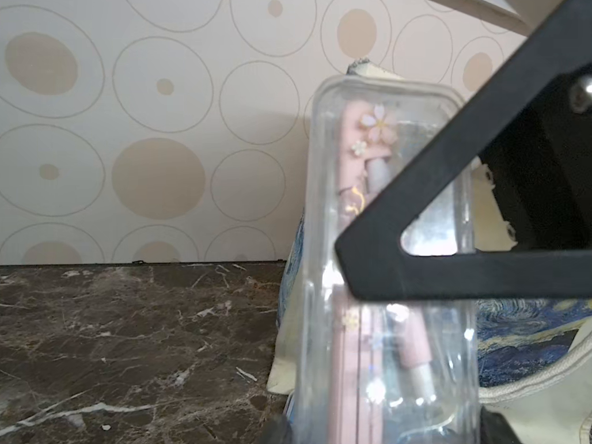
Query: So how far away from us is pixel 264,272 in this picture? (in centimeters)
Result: Around 57.8 centimeters
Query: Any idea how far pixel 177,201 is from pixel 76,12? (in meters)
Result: Around 0.220 meters
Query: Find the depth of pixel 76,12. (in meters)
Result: Around 0.452 meters
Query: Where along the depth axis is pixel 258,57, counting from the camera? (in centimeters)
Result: Around 50.9 centimeters
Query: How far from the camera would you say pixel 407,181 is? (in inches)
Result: Around 3.3 inches
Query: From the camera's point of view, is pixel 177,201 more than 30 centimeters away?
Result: Yes
